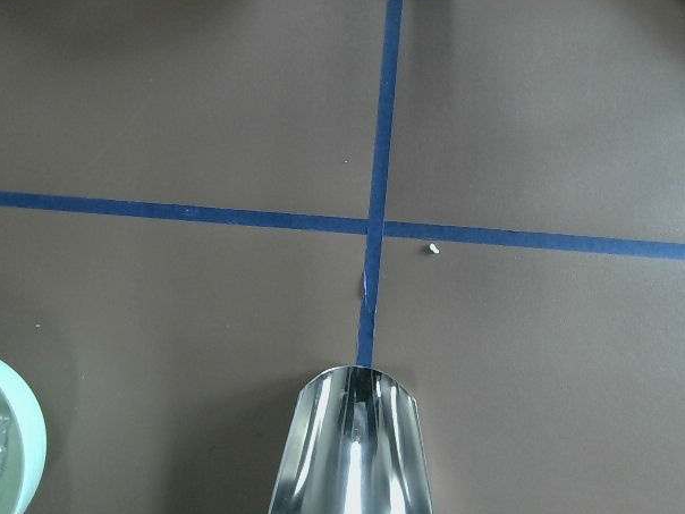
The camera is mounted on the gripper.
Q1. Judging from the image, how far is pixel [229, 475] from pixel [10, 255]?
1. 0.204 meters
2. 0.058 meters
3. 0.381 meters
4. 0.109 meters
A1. 1

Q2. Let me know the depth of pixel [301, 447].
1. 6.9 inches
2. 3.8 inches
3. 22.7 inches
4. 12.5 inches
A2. 4

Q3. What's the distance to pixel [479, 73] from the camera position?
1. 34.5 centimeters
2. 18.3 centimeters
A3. 1

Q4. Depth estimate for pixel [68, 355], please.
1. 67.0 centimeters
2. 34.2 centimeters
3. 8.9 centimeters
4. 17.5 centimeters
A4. 2

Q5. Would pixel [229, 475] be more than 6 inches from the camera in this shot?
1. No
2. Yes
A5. 2

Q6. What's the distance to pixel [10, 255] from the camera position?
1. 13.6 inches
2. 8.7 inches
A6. 1

